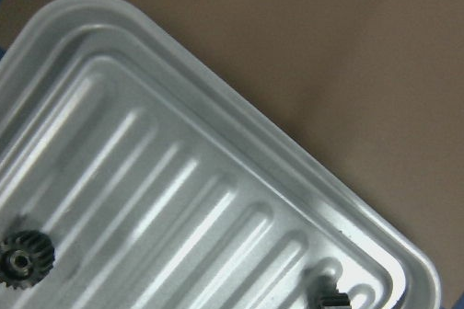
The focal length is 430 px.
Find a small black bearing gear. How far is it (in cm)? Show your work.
Location: (21, 259)
Edge pixels: (7, 237), (39, 280)
Size in the image = √((39 − 7)² + (280 − 237)²) = 54 px
Real size ≈ 2.5 cm
Depth = focal length × real size ÷ size in the image = 430 × 2.5 ÷ 54 = 19.9 cm
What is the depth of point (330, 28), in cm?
20.4
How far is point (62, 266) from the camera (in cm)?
21.3
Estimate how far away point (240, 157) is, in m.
0.210
